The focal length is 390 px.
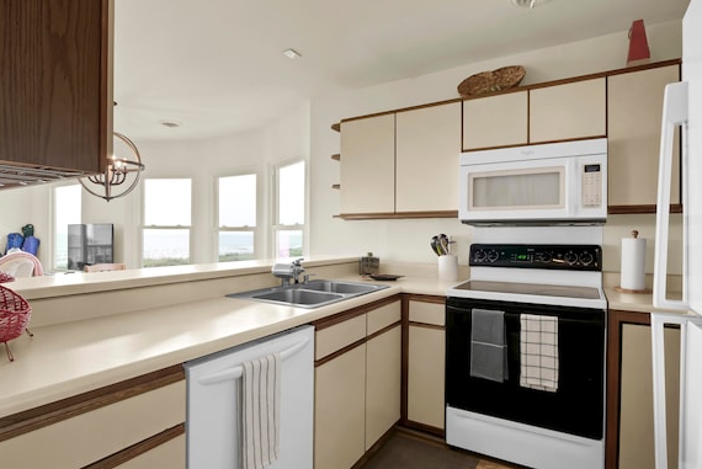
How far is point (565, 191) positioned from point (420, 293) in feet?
3.27

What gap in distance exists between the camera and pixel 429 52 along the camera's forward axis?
9.40 feet

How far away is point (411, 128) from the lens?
9.31 ft

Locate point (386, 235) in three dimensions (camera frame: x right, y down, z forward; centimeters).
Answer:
(30, 1, 341)

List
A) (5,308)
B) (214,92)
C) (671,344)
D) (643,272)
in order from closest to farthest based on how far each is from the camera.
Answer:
(5,308) < (671,344) < (643,272) < (214,92)

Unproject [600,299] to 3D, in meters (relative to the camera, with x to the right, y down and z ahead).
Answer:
(1.22, 0.32, 1.97)

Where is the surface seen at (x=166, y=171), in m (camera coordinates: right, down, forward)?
(-2.84, -0.96, 5.97)

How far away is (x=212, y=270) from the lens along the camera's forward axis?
1.95m

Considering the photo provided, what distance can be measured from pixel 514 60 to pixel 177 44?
244cm

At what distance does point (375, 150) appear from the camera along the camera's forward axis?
118 inches

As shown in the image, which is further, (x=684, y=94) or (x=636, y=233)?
(x=636, y=233)

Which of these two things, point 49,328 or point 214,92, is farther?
point 214,92

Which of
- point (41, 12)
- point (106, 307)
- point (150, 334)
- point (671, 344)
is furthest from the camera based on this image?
point (671, 344)

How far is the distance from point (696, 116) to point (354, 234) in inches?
113

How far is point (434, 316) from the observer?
7.72ft

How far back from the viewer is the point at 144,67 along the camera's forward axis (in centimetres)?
323

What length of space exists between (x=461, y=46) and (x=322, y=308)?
7.01ft

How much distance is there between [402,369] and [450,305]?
21.1 inches

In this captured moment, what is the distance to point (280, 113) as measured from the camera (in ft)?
14.8

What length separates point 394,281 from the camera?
2.80 m

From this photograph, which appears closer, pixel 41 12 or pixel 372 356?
pixel 41 12

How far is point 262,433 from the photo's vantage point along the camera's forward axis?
1308 mm

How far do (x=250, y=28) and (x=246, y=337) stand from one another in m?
2.17
